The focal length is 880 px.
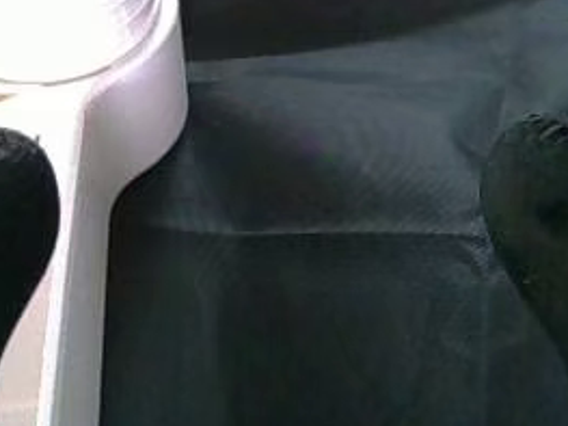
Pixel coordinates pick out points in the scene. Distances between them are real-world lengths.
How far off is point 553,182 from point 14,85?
148mm

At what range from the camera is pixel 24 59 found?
19.7 cm

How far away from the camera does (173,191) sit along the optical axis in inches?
9.04

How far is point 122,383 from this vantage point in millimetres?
196

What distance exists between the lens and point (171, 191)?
9.04 inches

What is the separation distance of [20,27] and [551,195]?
14.0cm

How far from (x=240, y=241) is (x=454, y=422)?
6.6 centimetres

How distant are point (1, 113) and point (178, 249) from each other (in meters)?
0.055

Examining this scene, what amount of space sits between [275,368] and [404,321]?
31mm

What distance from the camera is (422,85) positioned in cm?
24.8

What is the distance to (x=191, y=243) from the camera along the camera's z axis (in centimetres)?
21.9

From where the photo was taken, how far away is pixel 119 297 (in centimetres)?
21.0

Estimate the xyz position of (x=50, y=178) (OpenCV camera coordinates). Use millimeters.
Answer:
(-26, -4, 97)

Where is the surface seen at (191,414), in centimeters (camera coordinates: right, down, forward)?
(-2.0, 4.3, 19.1)

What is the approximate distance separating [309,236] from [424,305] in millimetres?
33

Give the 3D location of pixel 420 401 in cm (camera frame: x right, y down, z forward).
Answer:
(2.8, 3.8, 19.0)

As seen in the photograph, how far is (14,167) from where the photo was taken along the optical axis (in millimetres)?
88

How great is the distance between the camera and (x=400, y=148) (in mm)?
234
